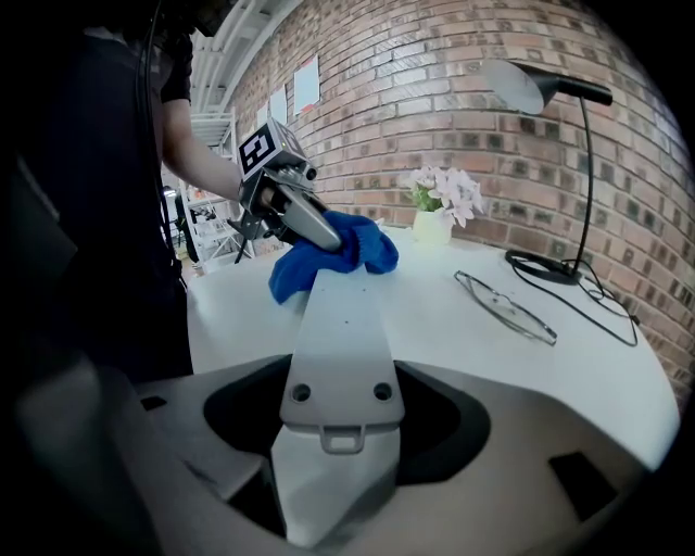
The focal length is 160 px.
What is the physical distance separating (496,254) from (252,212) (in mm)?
501

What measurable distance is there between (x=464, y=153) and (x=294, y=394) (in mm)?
592

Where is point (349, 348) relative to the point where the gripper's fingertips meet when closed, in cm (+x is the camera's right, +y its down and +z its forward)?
(0.9, -0.7, -0.9)

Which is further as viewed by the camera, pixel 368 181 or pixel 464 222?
pixel 368 181

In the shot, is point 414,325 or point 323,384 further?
point 414,325

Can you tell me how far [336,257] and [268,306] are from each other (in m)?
0.10

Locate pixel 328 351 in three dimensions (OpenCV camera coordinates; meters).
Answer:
(-0.011, 0.047, 0.096)

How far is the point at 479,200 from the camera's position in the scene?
11.31 inches

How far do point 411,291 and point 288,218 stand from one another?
0.561 feet

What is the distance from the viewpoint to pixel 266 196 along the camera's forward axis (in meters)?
0.18

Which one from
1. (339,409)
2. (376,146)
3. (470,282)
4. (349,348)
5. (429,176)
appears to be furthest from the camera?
(376,146)

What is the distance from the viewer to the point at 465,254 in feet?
1.02

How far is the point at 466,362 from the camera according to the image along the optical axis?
0.10m

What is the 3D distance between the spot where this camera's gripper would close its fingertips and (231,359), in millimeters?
89

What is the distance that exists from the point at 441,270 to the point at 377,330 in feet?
0.65

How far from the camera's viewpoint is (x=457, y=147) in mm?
334

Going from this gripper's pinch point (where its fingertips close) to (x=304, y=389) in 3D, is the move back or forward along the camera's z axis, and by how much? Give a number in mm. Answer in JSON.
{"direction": "back", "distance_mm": 30}

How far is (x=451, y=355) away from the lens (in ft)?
0.36

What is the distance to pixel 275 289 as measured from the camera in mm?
170

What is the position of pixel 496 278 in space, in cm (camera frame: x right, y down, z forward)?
(24.9, 0.5, 21.4)

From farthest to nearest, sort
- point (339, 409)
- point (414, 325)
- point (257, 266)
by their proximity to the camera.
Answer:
point (257, 266) > point (414, 325) > point (339, 409)

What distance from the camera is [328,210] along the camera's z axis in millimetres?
237

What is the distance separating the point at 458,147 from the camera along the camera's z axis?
0.33 metres

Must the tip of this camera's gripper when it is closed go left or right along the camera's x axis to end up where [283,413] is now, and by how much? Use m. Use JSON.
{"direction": "left", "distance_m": 0.023}

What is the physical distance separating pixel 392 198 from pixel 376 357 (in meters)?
0.56

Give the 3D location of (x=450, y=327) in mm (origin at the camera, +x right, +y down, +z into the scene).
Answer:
(99, 50, 137)

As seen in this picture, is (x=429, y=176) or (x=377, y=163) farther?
(x=377, y=163)
